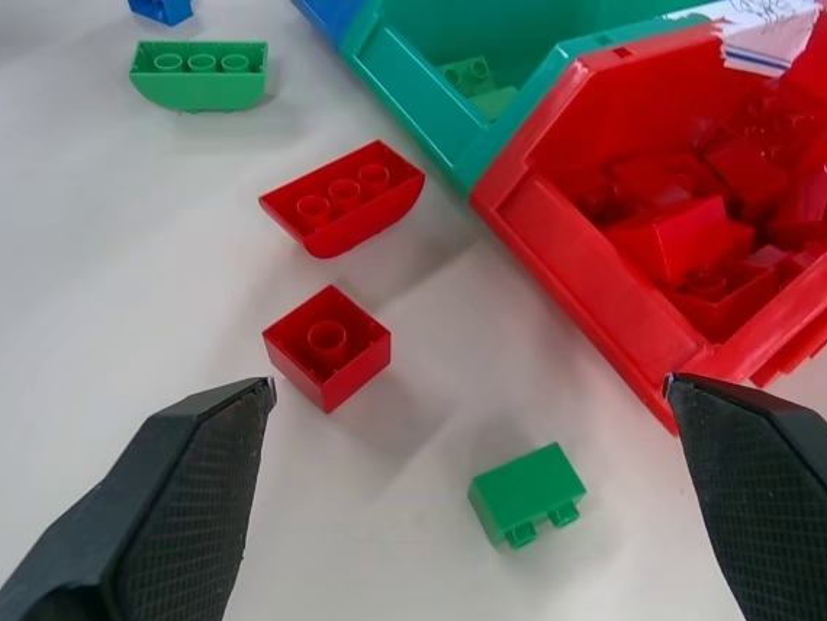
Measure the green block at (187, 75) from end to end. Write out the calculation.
True size: about 5.5 cm
Edges: (131, 75), (266, 77)
Apparent size = sqrt((266 - 131)^2 + (77 - 75)^2) = 135 px
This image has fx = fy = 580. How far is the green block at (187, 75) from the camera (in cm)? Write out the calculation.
Distance = focal length * true size / apparent size = 580 * 5.5 / 135 = 23.6 cm
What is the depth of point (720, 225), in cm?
19.9
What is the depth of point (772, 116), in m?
0.263
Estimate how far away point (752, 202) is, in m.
0.240
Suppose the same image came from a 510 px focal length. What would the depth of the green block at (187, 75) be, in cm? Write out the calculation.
Distance = focal length * true size / apparent size = 510 * 5.5 / 135 = 20.8 cm
